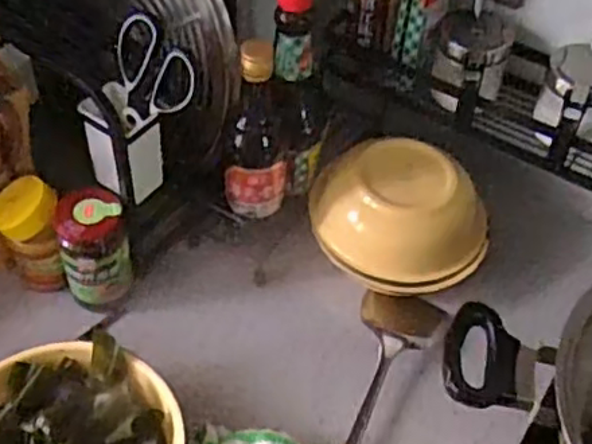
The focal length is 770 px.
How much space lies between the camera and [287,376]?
30.46 inches

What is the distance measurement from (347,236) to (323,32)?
244mm

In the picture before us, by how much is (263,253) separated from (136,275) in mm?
140

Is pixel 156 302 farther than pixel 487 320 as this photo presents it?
Yes

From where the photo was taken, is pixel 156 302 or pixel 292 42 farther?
pixel 156 302

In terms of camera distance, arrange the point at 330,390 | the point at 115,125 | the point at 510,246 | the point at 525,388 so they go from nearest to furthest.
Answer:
the point at 525,388 < the point at 115,125 < the point at 330,390 < the point at 510,246

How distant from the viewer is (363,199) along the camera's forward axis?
0.80 metres

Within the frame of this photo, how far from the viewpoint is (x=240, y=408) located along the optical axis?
0.74 metres

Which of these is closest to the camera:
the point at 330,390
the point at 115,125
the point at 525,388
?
the point at 525,388

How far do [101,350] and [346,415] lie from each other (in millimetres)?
238

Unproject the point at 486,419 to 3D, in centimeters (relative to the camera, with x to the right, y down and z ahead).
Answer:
(18.3, 19.0, 73.7)

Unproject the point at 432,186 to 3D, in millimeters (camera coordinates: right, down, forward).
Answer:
(141, -37, 793)

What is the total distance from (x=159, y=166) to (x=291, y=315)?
211mm

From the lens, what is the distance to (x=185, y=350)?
0.78 metres

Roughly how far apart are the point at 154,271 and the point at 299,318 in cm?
16.5

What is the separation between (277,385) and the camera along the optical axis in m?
0.77

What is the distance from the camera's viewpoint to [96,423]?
666 millimetres

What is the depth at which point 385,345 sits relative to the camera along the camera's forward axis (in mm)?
764

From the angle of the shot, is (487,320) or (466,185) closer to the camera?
(487,320)

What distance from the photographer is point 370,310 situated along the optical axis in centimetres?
80.9

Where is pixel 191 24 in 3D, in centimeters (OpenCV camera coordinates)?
(-10.0, -18.9, 73.5)

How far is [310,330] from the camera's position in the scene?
2.640 feet

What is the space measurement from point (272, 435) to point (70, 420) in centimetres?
17.7
